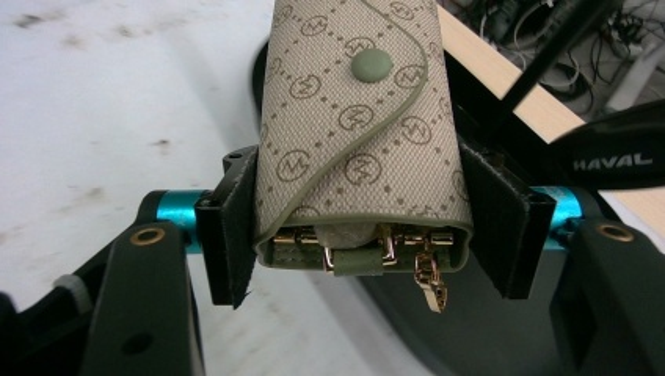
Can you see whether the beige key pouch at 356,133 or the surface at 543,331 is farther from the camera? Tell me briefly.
I'd go with the surface at 543,331.

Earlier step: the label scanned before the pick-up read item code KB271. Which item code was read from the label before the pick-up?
The item code was KB271.

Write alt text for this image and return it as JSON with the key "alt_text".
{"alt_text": "A robot gripper with black pads holds a beige monogram-patterned pouch with a green snap button and gold-coloured hooks."}

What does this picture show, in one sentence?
Your black gripper is holding a beige patterned pouch with green trim and gold-coloured metal hardware, with a pale surface and a dark object below it.

